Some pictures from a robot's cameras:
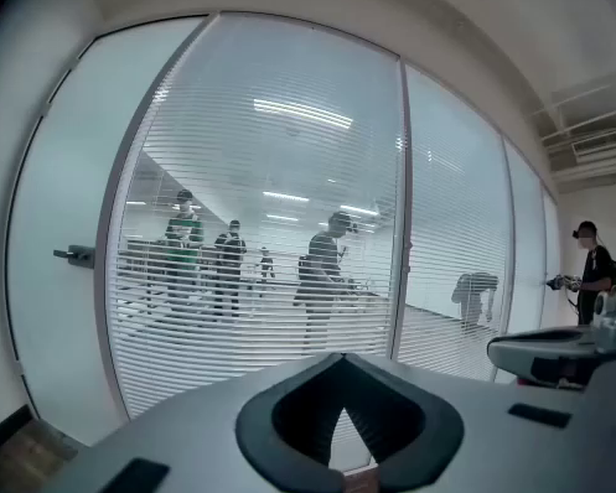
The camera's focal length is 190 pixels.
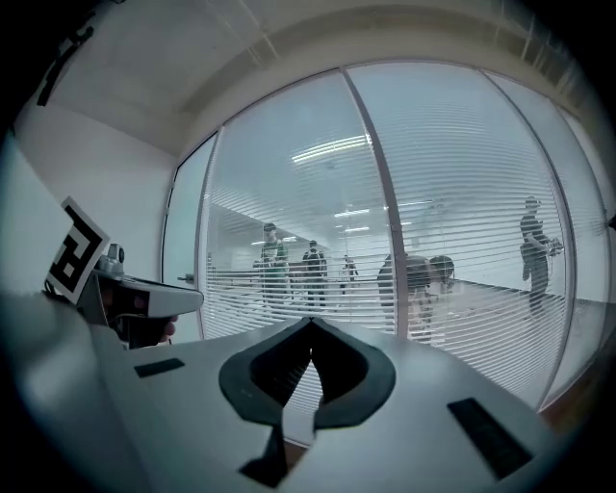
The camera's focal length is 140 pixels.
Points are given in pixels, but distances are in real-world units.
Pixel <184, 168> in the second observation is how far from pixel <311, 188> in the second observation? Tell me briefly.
Looks like 158.8 centimeters.
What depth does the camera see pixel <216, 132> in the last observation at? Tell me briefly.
Estimated at 96.5 centimeters.
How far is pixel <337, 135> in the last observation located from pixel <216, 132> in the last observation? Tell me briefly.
It's about 116.1 centimeters.
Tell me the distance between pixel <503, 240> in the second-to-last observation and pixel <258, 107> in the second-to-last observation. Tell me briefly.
Just about 147.8 centimeters.
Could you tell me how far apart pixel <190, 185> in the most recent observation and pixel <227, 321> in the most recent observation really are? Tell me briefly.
Looks like 113.5 centimeters.
